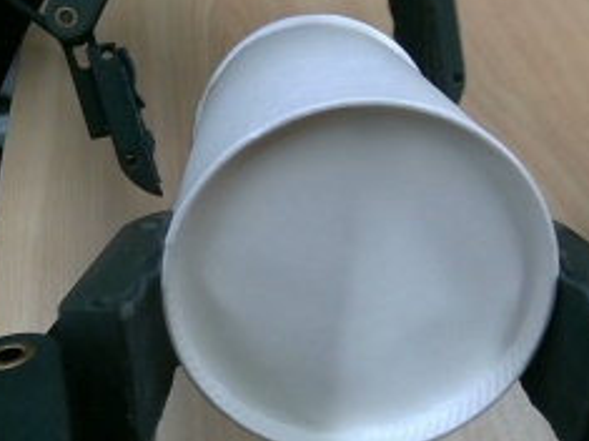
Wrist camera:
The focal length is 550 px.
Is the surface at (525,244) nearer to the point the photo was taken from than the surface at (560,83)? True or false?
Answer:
true
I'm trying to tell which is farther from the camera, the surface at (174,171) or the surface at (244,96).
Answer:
surface at (174,171)
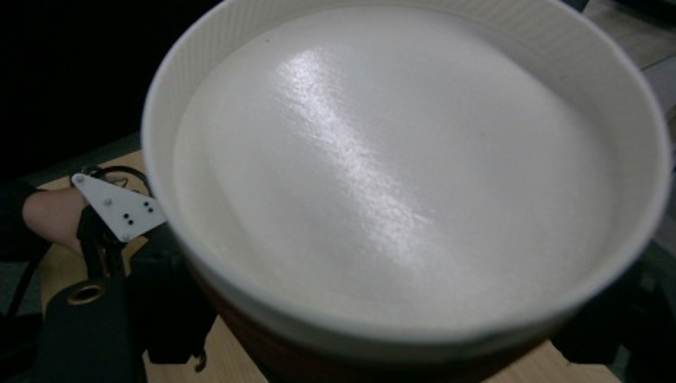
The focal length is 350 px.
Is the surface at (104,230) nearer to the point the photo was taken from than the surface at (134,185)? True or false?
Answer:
true
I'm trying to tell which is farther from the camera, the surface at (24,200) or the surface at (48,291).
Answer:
surface at (48,291)
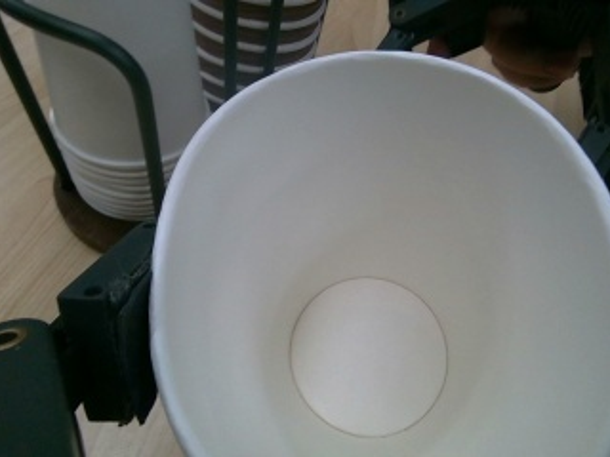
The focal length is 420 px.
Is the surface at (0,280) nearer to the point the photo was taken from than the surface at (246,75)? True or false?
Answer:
true
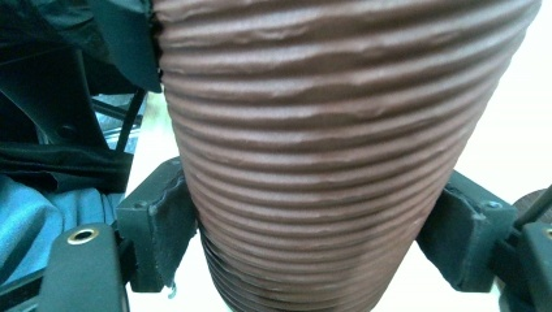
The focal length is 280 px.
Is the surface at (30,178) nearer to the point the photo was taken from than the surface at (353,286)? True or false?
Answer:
false
